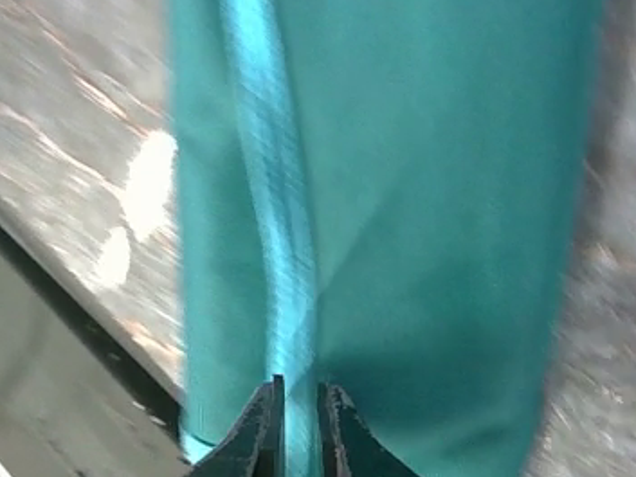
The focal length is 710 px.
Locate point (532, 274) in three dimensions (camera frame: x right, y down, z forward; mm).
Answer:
(40, 7, 131)

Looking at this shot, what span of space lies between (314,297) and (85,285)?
0.098m

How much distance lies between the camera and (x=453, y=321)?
0.467 feet

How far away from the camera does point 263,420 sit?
11.8cm

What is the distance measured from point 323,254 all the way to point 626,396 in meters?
0.068

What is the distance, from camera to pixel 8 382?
0.277 meters

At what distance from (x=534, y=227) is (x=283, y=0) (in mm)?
66

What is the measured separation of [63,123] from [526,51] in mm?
135

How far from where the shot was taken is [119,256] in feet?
0.685

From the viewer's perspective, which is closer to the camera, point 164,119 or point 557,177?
point 557,177

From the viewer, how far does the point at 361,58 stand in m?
0.137

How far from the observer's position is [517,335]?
0.449ft

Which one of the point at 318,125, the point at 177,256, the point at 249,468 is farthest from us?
the point at 177,256

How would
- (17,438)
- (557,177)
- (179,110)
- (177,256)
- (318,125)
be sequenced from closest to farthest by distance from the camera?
1. (557,177)
2. (318,125)
3. (179,110)
4. (177,256)
5. (17,438)

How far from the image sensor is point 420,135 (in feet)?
0.440

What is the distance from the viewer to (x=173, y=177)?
7.22 inches

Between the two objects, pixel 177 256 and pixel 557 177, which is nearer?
pixel 557 177

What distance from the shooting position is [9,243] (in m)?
0.244

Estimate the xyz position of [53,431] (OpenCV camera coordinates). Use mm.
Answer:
(-105, 76, 271)

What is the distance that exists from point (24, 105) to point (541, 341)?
0.160 metres

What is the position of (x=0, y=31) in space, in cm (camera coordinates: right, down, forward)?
(-9.0, -5.8, 20.3)

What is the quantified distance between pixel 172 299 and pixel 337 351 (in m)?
0.063

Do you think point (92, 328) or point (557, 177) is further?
point (92, 328)
